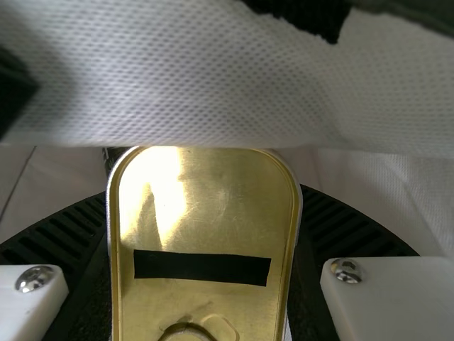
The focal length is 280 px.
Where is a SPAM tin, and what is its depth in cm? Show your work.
Pixel: (206, 221)
Edge pixels: (108, 243), (294, 243)
Size in pixels = 294 - 108 = 186 px
Real size ~ 5.5 cm
Depth = focal length * real size / size in pixels = 280 * 5.5 / 186 = 8.3 cm
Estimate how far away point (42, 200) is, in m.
0.245
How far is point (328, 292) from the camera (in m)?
0.061
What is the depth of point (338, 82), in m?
0.067
